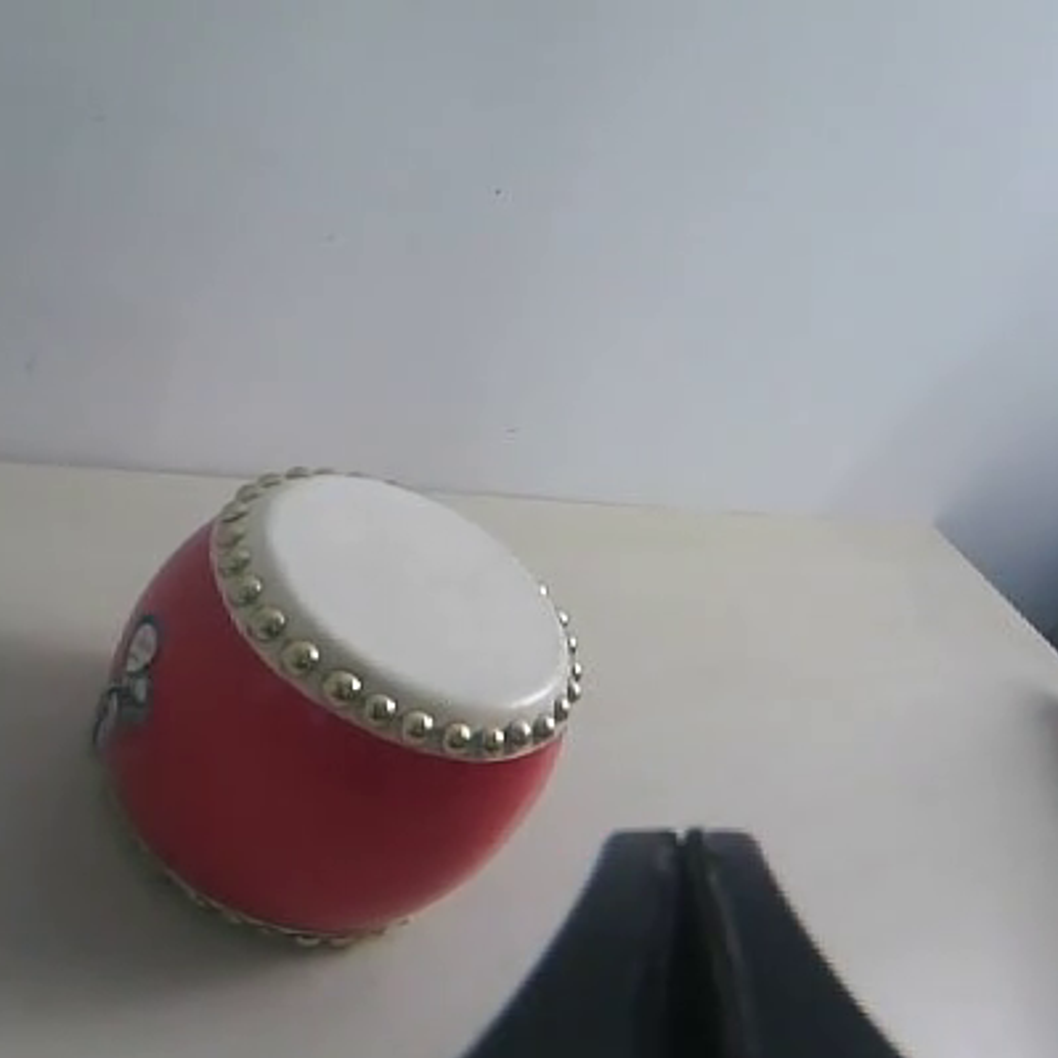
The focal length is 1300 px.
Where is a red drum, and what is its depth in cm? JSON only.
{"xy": [346, 688], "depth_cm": 36.3}
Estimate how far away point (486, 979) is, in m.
0.449
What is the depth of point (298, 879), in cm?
38.4
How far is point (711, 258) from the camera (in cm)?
69.1
